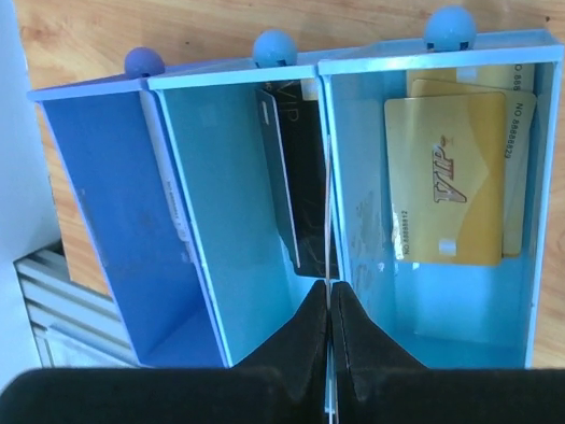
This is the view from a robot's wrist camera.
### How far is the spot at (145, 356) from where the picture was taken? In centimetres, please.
Approximately 29.5 cm.

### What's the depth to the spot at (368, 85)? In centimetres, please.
Approximately 19.8 cm.

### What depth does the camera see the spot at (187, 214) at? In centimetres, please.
Approximately 22.1 cm.

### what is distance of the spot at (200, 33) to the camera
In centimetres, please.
Approximately 26.4 cm.

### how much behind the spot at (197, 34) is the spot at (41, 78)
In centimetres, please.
Approximately 7.4 cm.

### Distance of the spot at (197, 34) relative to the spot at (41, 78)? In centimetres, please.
Approximately 13.8 cm.

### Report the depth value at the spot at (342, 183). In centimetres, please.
Approximately 18.0 cm.

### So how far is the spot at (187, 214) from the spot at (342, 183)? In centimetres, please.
Approximately 7.9 cm.

